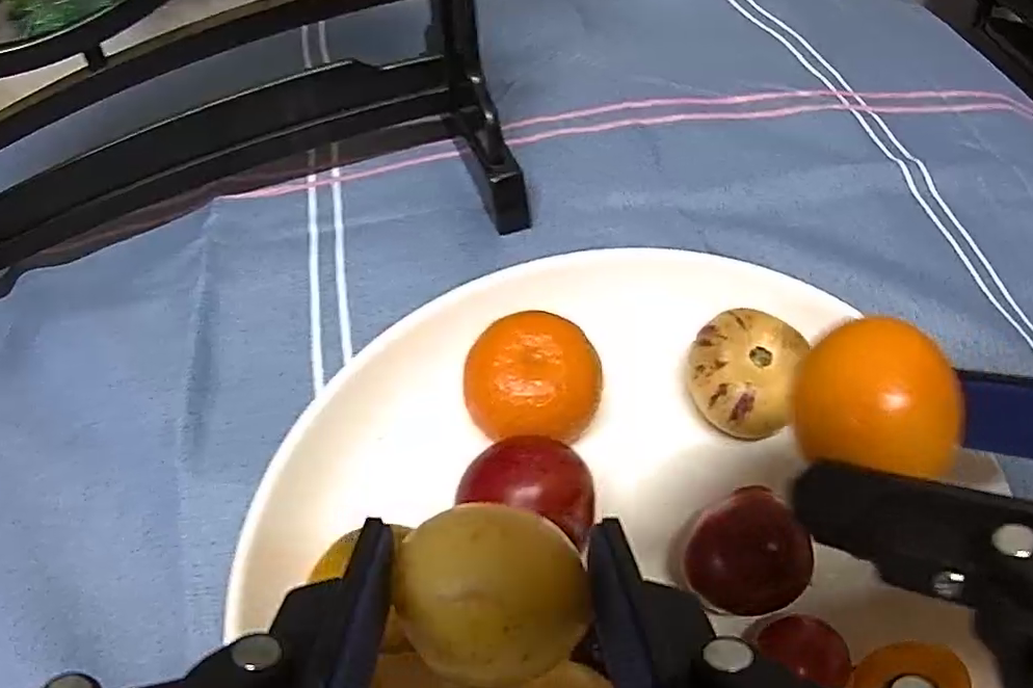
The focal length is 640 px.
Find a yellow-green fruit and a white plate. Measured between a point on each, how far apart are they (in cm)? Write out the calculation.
Yellow-green fruit: at (485, 610), depth ~ 9.7 cm
White plate: at (320, 459), depth ~ 20.0 cm
Gap in the image plane ~ 5.4 cm
Depth gap = 20.0 - 9.7 = 10.3 cm
Distance = sqrt(gap in the image plane**2 + depth gap**2) = sqrt(5.4**2 + 10.3**2) = 11.6 cm
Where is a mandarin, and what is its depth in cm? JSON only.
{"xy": [531, 377], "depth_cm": 19.5}
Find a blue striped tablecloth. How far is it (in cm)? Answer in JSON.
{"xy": [693, 147], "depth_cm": 30.3}
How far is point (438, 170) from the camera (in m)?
0.32
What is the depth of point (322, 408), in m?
0.20
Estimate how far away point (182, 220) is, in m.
0.32
